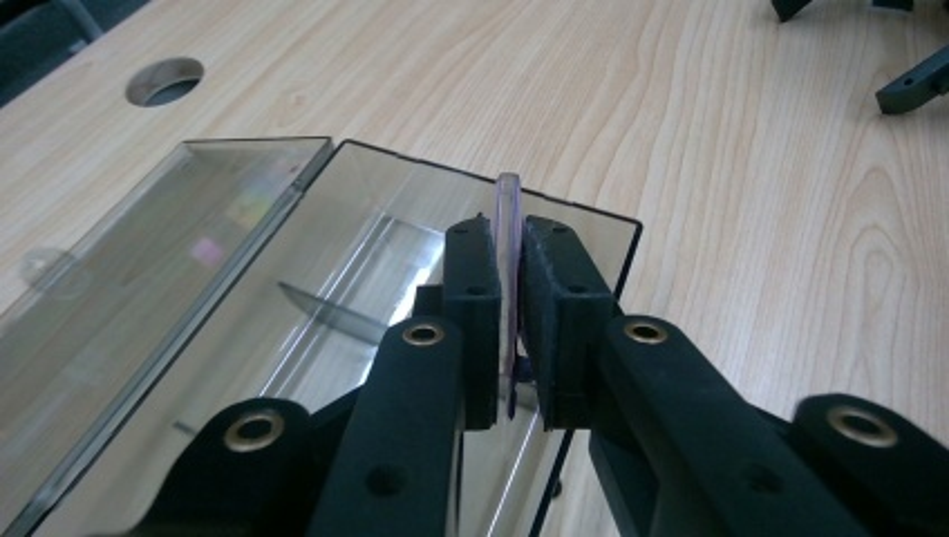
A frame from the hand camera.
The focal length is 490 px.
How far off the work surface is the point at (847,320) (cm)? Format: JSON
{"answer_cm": 0.0}
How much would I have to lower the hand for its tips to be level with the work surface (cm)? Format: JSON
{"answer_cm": 8.6}
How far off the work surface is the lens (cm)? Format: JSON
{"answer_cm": 18.1}
